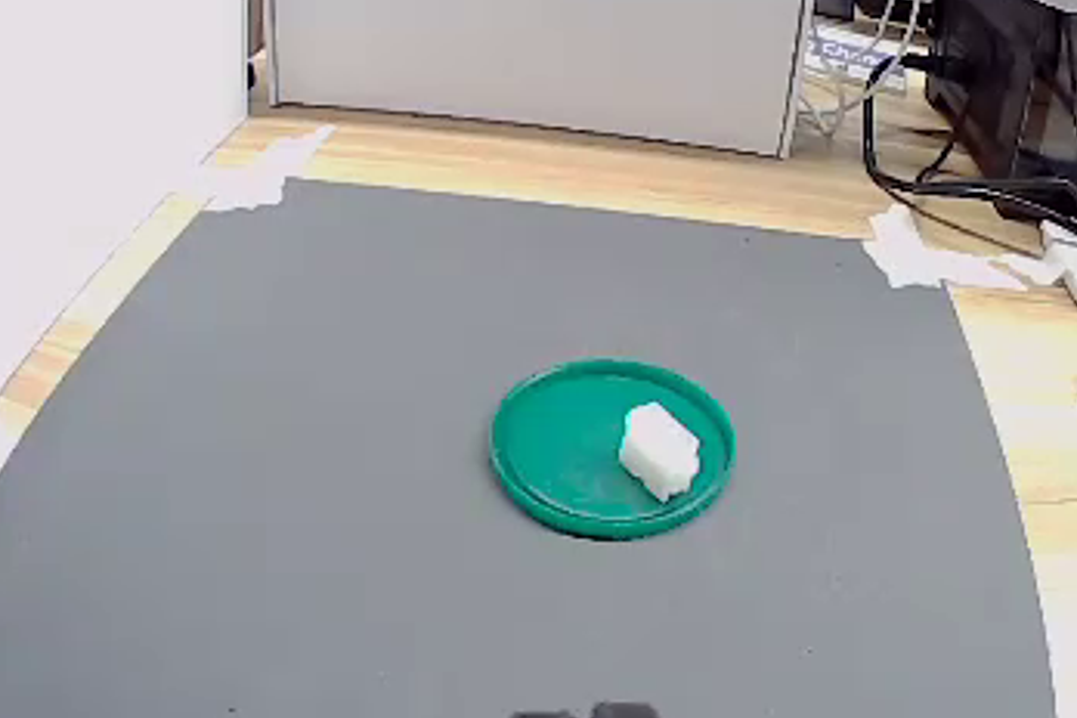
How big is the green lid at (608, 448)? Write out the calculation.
Physical size ≈ 8.4 cm
Opposite edges: (493, 448), (731, 448)
Apparent size = 731 − 493 = 238 px
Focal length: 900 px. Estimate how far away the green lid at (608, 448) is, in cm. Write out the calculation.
Depth = focal length × physical size / apparent size = 900 × 8.4 / 238 = 31.8 cm
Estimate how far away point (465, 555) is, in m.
0.262
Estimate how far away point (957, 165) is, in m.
0.538
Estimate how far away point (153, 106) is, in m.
0.422
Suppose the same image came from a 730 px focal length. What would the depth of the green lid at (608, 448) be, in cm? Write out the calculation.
Depth = focal length × physical size / apparent size = 730 × 8.4 / 238 = 25.8 cm
